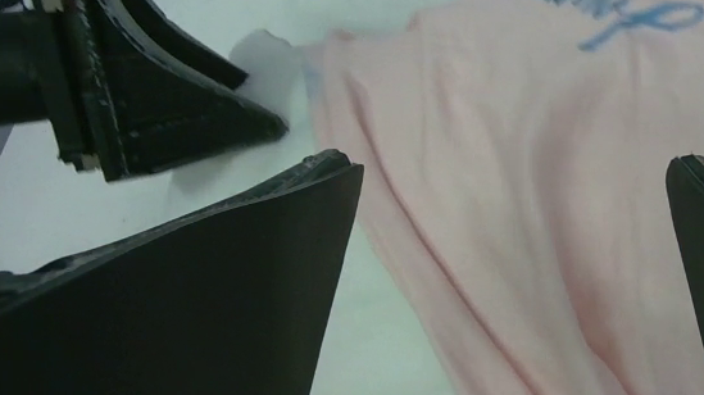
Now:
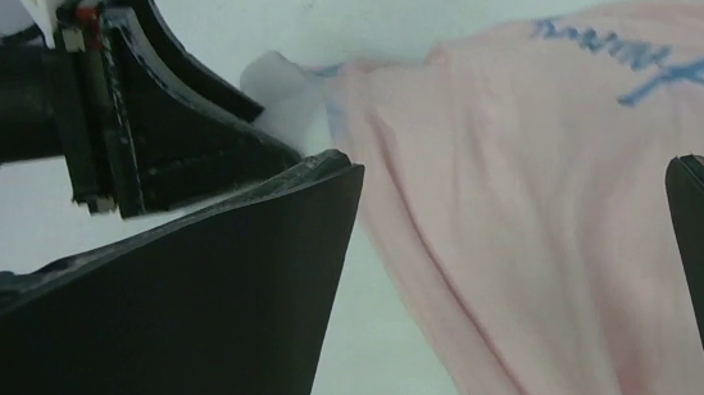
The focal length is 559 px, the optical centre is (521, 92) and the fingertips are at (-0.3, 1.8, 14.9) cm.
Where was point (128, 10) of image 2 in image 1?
out of view
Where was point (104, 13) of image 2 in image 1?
out of view
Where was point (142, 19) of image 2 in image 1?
out of view
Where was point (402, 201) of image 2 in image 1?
[373, 152]
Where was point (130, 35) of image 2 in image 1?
out of view
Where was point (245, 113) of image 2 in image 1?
[226, 79]
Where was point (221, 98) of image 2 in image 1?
[199, 68]
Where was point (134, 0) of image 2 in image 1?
out of view
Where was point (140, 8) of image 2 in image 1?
out of view
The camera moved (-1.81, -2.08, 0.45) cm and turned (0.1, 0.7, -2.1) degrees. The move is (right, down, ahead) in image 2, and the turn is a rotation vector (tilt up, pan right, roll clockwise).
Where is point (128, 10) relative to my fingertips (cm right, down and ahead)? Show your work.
Same point in image 1: out of view, so can't triangulate
Estimated depth ≈ 25.4 cm
Right of the camera ≈ -18.1 cm
Down from the camera ≈ -3.8 cm
Offset = (right, down, depth) - fingertips = (-18.1, -3.8, 25.4) - (-0.3, 1.8, 14.9) = (-17.8, -5.6, 10.5) cm
Would the fingertips close on that exact spot? no
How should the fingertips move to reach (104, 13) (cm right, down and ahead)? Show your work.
Same point in image 1: out of view, so can't triangulate
Estimated depth ≈ 25.1 cm
Right of the camera ≈ -19.0 cm
Down from the camera ≈ -3.6 cm
Offset = (right, down, depth) - fingertips = (-19.0, -3.6, 25.1) - (-0.3, 1.8, 14.9) = (-18.7, -5.4, 10.2) cm
Would the fingertips close on that exact spot? no
